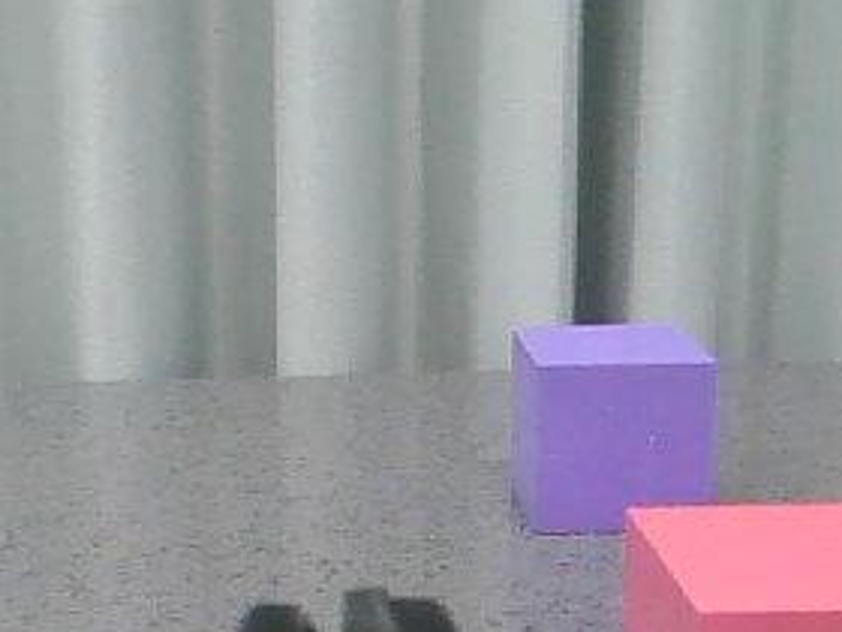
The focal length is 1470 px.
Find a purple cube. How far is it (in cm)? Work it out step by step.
Position in the image: (611, 398)
Opposite edges: (613, 327), (619, 531)
Size in the image = √((619 − 613)² + (531 − 327)²) = 204 px
Actual size ≈ 7.4 cm
Distance from the camera = focal length × actual size ÷ size in the image = 1470 × 7.4 ÷ 204 = 53.3 cm
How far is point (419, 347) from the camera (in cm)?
73.7
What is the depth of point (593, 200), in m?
0.74
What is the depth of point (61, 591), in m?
0.46
